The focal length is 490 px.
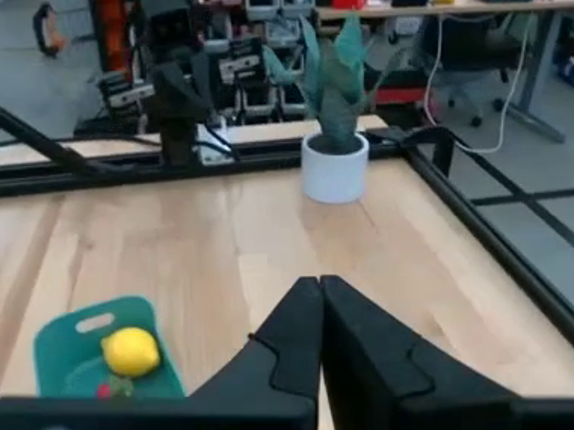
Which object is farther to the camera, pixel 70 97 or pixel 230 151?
pixel 70 97

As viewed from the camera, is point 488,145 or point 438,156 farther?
point 488,145

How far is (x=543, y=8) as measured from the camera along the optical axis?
2336mm

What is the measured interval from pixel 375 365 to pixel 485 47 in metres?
3.154

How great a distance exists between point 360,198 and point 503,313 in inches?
10.17

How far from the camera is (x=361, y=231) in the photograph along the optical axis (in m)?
0.637

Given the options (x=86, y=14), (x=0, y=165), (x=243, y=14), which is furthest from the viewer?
(x=86, y=14)

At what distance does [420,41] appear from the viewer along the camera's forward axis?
2.894 metres

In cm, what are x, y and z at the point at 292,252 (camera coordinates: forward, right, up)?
(60.1, 0.6, -4.6)

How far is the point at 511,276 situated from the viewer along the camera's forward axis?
22.01 inches

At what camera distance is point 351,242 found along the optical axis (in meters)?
0.618

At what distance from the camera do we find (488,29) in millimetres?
2888

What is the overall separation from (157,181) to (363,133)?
0.358m

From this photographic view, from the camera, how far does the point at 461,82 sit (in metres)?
2.995

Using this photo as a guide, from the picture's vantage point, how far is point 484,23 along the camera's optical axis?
9.070 feet

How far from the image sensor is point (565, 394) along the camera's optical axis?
431mm

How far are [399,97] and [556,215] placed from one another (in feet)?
3.493

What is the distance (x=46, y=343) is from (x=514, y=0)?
102.07 inches

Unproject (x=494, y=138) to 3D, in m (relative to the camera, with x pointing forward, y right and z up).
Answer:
(2.835, 1.186, 0.442)

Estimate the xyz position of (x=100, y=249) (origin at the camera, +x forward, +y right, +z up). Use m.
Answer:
(0.602, -0.233, -0.043)

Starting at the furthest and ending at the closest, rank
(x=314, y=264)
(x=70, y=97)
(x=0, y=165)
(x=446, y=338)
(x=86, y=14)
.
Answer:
1. (x=70, y=97)
2. (x=86, y=14)
3. (x=0, y=165)
4. (x=314, y=264)
5. (x=446, y=338)

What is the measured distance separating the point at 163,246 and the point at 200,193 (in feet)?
0.427
